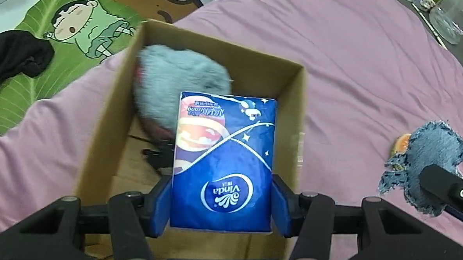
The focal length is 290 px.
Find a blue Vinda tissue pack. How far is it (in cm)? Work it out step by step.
Location: (225, 160)
Opposite edges: (219, 232), (228, 95)
Size in the image = sqrt((228 - 219)**2 + (232 - 95)**2) = 137 px
Actual size ~ 6.5 cm
Distance = focal length * actual size / size in the image = 290 * 6.5 / 137 = 13.8 cm
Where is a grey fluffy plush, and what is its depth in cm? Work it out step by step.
Location: (178, 82)
Opposite edges: (137, 111), (205, 55)
Size in the image = sqrt((205 - 137)**2 + (111 - 55)**2) = 88 px
Actual size ~ 7.2 cm
Distance = focal length * actual size / size in the image = 290 * 7.2 / 88 = 23.7 cm
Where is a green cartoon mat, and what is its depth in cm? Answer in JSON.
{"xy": [69, 35], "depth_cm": 81.4}
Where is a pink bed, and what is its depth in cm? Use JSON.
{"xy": [362, 55], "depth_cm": 39.6}
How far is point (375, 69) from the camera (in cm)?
39.0
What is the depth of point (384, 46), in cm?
41.4
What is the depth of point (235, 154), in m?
0.135
